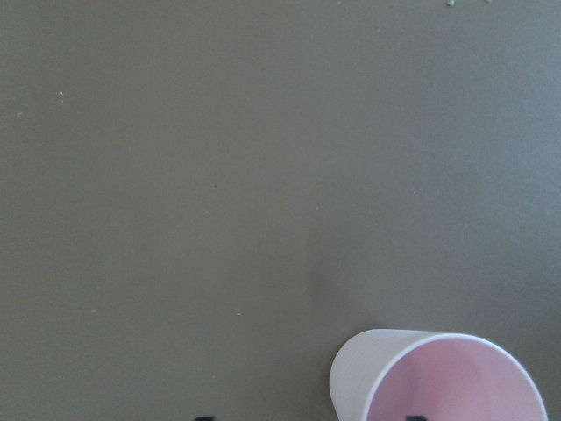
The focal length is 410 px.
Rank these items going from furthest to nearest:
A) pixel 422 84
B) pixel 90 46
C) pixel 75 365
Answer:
pixel 422 84, pixel 90 46, pixel 75 365

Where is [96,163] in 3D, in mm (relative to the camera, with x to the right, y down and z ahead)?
(-102, -27, 227)

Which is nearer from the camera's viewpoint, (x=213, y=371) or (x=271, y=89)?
(x=213, y=371)

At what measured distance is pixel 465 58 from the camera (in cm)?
26.8

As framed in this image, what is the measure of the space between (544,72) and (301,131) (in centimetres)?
17.4

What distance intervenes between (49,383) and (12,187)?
0.105 meters

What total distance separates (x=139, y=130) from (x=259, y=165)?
0.071 m

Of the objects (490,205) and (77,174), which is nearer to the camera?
(77,174)

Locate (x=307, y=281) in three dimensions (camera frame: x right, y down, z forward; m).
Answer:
(0.015, 0.039, 0.234)

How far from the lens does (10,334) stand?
0.209 m

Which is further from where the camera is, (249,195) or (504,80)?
(504,80)

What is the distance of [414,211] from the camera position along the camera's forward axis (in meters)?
0.248

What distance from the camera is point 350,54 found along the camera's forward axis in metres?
0.257

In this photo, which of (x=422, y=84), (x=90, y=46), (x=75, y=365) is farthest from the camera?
(x=422, y=84)

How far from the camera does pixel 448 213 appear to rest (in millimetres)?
251

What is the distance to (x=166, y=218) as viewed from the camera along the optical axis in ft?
0.748

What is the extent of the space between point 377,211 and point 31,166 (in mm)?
197

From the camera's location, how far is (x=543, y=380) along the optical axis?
0.245 metres

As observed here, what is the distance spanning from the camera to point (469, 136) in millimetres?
260

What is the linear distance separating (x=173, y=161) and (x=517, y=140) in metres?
0.218

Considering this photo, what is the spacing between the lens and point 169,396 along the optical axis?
21.5 centimetres

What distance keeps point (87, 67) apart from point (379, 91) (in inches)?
6.89

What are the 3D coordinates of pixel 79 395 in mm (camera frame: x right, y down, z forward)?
(-104, 94, 209)
